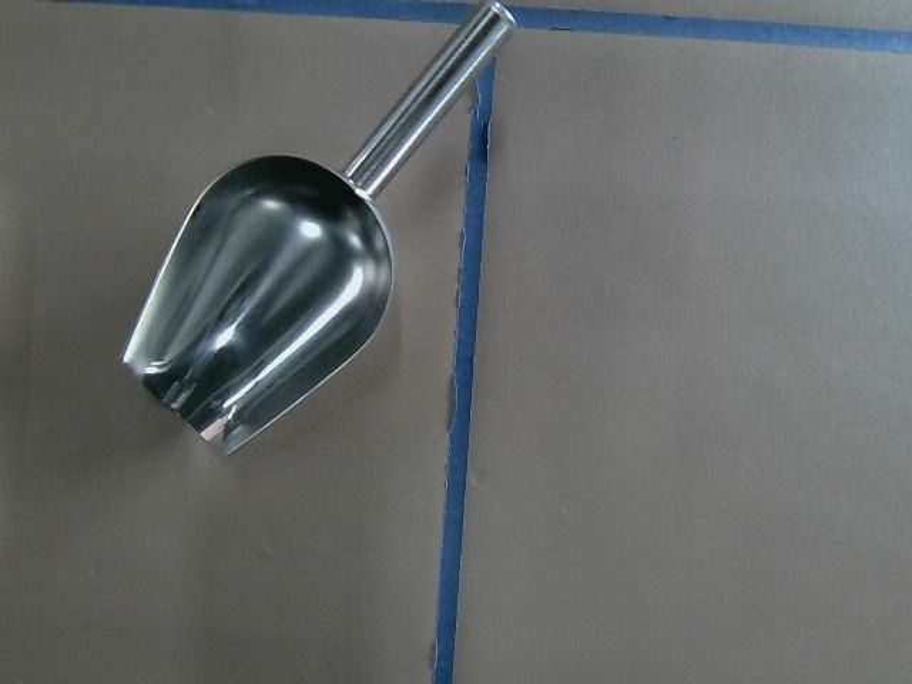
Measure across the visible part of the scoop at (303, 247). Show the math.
True size ≈ 21.3 cm
Endpoints: (155, 396), (481, 71)
Size in pixels = √((481 − 155)² + (396 − 71)²) = 460 px
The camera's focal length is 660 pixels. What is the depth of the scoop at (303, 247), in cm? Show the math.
Distance from the camera = focal length × true size ÷ size in pixels = 660 × 21.3 ÷ 460 = 30.6 cm
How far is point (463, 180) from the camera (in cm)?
32.8
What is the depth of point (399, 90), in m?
0.326
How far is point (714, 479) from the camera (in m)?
0.332
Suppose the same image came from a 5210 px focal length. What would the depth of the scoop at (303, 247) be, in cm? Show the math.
Distance from the camera = focal length × true size ÷ size in pixels = 5210 × 21.3 ÷ 460 = 241.2 cm
